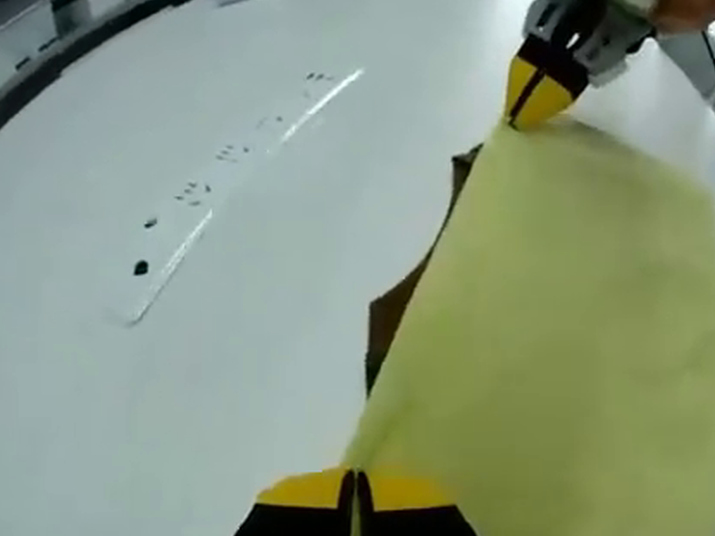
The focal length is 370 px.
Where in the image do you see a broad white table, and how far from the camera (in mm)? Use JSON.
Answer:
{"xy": [57, 376], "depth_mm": 141}

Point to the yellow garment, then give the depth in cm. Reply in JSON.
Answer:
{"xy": [574, 359], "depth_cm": 14.3}

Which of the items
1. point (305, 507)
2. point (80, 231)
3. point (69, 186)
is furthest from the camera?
point (69, 186)

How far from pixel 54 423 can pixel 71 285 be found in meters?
0.09

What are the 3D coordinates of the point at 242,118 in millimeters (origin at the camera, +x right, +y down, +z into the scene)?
(-90, -120, 262)

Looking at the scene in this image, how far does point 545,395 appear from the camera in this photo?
0.442 feet

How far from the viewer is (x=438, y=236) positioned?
0.616 feet

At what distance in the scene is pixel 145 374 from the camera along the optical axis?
0.475 feet

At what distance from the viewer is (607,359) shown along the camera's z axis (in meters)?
0.14

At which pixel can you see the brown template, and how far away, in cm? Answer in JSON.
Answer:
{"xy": [393, 307], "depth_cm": 16.3}

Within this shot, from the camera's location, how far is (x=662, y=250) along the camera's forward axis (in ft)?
0.59

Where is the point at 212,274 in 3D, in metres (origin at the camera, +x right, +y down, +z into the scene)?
(-0.074, 0.002, 0.176)

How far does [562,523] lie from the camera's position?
0.333ft

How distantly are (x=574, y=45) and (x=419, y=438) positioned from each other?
10.35 inches

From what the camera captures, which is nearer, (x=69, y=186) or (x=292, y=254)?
(x=292, y=254)

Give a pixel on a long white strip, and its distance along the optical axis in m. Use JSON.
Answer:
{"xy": [238, 166], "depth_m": 0.226}

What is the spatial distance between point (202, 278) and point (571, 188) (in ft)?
0.75

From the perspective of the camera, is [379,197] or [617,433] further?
[379,197]

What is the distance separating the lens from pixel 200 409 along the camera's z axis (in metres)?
0.14

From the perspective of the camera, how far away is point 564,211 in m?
0.19

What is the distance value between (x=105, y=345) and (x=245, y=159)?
0.477 feet
